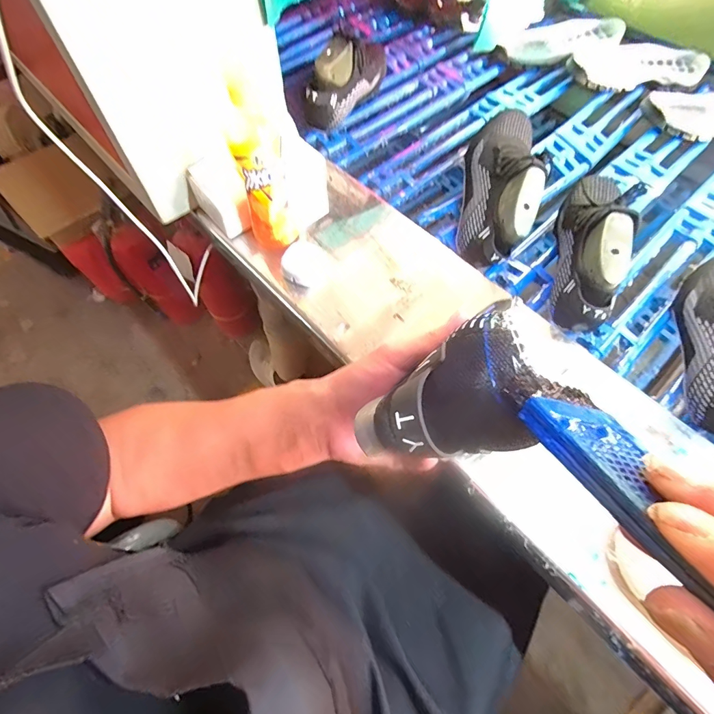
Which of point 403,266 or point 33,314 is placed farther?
point 33,314

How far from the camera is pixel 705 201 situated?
0.675 metres

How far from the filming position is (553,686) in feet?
3.287

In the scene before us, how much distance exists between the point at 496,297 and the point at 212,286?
37.91 inches

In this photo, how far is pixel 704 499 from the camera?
0.122 metres

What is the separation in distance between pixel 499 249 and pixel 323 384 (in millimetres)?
372

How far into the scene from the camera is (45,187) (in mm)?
1183

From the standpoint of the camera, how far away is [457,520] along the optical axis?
0.664 m

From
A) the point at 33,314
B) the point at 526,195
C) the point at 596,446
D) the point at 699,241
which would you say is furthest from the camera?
the point at 33,314

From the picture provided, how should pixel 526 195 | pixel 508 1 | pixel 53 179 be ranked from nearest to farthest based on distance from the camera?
pixel 526 195
pixel 508 1
pixel 53 179

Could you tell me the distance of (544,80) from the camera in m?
0.849

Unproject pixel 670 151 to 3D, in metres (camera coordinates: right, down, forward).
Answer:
(0.592, -0.388, 0.747)

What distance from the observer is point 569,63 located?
2.677 ft

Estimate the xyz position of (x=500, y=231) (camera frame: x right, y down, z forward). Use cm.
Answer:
(19.9, -17.5, 55.1)

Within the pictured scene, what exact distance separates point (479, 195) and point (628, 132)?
46.2 centimetres

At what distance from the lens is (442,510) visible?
2.177ft

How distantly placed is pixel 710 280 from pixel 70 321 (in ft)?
6.121

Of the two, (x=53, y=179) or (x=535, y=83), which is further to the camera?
(x=53, y=179)

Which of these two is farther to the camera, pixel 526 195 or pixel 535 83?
pixel 535 83

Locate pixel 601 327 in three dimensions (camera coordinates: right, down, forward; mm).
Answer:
(338, -40, 547)

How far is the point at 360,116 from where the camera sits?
77.9 cm

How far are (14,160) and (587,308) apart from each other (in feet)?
4.289

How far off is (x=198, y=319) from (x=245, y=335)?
0.796 feet
